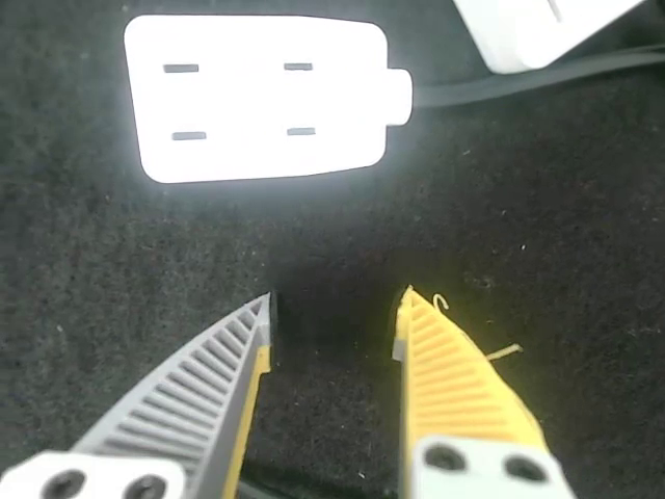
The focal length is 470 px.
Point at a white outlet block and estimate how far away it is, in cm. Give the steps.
Location: (261, 96)
Endpoints: (132, 98), (411, 98)
Span in the image = 411 − 132 = 279 px
Real span ≈ 5.5 cm
Depth = focal length × real span ÷ span in the image = 470 × 5.5 ÷ 279 = 9.3 cm
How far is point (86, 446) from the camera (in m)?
0.078
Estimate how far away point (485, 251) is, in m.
0.122
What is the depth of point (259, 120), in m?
0.089
